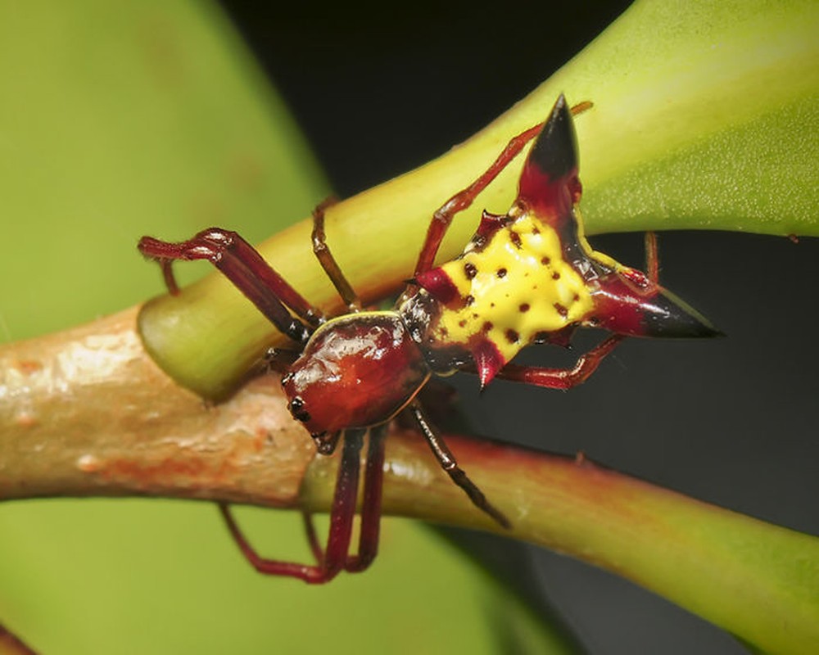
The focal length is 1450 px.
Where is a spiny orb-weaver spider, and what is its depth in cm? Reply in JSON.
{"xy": [441, 328], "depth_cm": 3.1}
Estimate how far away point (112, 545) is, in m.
0.038
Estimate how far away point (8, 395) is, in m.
0.031
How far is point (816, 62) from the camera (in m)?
0.026
